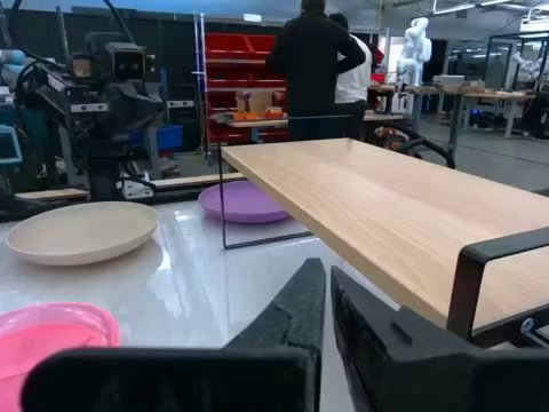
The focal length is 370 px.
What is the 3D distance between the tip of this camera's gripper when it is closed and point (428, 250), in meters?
0.118

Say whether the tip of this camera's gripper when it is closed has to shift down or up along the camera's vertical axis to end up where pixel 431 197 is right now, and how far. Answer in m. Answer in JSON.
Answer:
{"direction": "up", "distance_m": 0.026}

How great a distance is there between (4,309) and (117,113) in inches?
10.63

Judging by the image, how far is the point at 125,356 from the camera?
3.6 centimetres

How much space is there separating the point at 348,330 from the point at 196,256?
44.6cm

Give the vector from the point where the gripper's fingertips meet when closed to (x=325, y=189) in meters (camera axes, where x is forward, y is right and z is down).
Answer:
(0.201, 0.029, -0.033)

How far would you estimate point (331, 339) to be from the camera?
0.350 metres

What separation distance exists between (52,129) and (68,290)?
237.8cm

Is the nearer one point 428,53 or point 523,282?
point 523,282

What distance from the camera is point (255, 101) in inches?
126.07

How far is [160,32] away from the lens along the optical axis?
11.695 feet

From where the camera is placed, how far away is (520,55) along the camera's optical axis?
15.440 ft

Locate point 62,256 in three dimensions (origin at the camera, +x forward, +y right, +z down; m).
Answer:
(0.451, -0.256, 0.062)

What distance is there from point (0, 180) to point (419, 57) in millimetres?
3219

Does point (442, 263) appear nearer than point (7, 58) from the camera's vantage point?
Yes

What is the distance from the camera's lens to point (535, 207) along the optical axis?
0.870ft

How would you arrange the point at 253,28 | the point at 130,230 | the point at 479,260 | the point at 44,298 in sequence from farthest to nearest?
the point at 253,28, the point at 130,230, the point at 44,298, the point at 479,260

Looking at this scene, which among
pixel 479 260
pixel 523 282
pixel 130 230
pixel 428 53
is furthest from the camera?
pixel 428 53

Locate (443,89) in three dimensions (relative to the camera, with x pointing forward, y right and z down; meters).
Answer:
(3.269, 1.520, -1.044)

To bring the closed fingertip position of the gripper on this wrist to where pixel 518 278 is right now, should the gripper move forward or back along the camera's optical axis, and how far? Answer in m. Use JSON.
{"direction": "forward", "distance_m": 0.063}

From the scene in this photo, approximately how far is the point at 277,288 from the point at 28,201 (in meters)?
0.486

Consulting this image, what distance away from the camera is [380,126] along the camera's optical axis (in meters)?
3.112

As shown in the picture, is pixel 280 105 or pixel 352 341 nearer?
pixel 352 341

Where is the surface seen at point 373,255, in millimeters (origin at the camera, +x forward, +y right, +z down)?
(199, 54, 27)

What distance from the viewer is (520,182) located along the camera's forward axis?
3.299 metres

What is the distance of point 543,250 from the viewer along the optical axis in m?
0.198

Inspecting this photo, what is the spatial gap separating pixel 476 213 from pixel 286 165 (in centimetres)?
19.5
